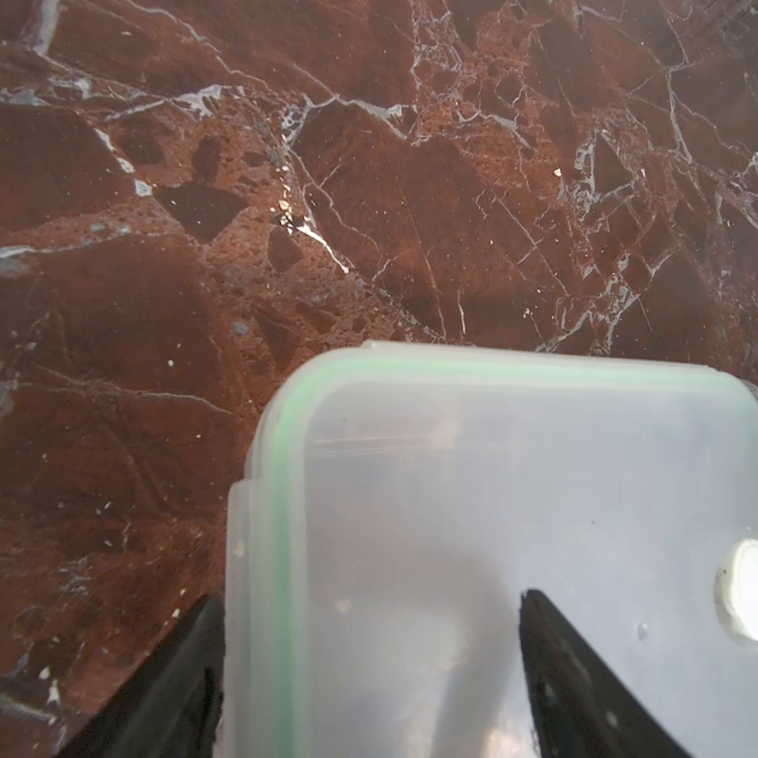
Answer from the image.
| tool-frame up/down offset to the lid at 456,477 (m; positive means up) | 0.022 |
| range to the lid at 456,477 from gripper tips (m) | 0.034 |
